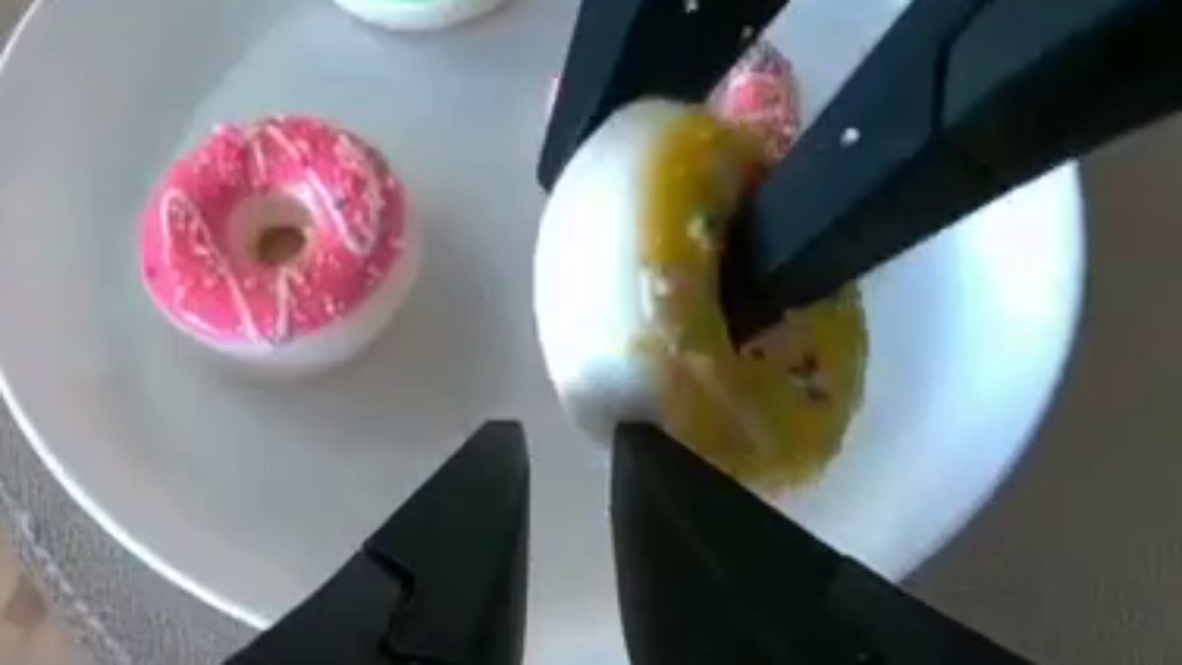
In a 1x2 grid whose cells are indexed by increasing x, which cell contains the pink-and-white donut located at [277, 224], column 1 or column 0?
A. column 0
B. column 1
A. column 0
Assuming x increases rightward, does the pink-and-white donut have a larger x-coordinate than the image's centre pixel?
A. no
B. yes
A. no
